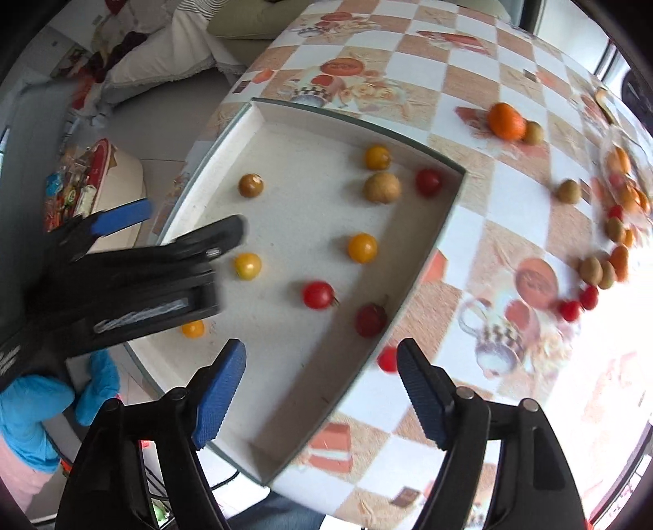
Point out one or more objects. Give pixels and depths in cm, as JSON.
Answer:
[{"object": "white shallow box", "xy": [306, 224], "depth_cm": 19.6}, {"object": "red tomato", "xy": [318, 295], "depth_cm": 17.1}, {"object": "brownish fruit", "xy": [250, 186], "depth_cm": 19.7}]

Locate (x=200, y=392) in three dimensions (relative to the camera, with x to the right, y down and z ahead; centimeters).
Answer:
(-4.2, 4.0, 7.4)

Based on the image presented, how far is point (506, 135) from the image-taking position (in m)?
0.149

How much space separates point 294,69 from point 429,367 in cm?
33.1

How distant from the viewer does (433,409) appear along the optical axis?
0.234ft

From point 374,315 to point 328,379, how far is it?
63 millimetres

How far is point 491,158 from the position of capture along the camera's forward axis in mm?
166

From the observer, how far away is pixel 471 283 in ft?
0.541

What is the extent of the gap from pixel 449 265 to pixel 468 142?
0.118 metres

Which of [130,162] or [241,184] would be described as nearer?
[241,184]

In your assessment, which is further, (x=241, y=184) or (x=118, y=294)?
(x=241, y=184)

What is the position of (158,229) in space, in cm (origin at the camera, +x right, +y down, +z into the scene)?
(-19.2, -5.7, 24.8)

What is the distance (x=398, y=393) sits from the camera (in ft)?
0.557

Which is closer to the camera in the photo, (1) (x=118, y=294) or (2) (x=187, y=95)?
(1) (x=118, y=294)

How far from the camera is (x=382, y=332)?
0.149 metres

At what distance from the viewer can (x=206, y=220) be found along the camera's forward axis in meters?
0.224

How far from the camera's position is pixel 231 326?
20.2 cm

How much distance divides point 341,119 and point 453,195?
0.344 ft
